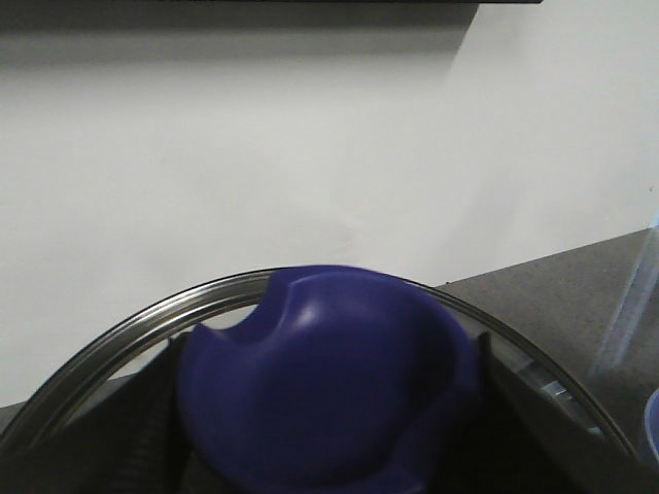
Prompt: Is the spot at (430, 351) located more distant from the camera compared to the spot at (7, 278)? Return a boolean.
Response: False

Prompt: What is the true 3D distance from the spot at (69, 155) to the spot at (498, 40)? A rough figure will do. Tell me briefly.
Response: About 365 mm.

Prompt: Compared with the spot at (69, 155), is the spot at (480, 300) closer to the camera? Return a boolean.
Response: False

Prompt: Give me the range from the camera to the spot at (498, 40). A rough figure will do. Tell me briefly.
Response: Looks like 458 mm.

